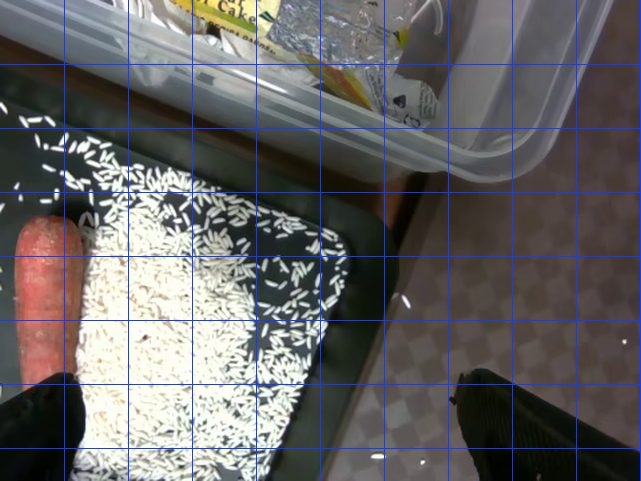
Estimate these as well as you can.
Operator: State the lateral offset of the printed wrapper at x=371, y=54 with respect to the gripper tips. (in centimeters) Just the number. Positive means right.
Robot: 5
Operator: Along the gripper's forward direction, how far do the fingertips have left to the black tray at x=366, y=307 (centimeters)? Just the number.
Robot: 10
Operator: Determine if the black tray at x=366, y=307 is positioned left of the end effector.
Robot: No.
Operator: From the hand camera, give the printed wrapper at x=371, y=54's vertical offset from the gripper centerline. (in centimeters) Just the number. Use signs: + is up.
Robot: 6
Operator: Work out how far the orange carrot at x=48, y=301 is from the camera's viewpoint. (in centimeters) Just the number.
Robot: 18
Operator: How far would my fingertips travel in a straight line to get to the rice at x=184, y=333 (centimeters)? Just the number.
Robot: 12
